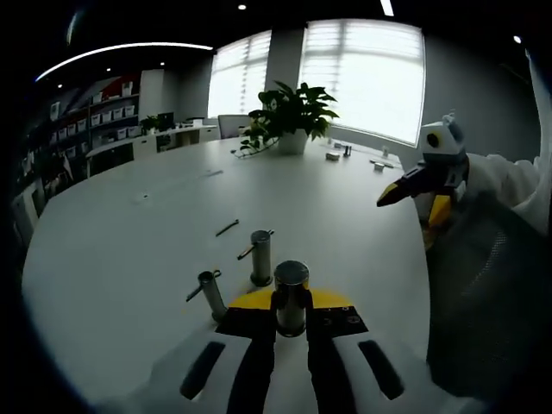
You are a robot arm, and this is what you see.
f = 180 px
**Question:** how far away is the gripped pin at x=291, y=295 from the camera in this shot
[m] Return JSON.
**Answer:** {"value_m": 0.094}

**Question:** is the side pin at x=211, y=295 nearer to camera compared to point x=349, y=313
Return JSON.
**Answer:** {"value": false}

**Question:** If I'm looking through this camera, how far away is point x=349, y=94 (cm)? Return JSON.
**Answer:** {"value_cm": 194.0}

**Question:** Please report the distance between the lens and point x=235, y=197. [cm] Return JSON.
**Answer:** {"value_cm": 38.7}

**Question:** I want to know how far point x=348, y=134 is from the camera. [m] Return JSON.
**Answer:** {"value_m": 2.134}

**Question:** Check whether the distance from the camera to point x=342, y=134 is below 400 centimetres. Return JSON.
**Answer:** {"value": true}

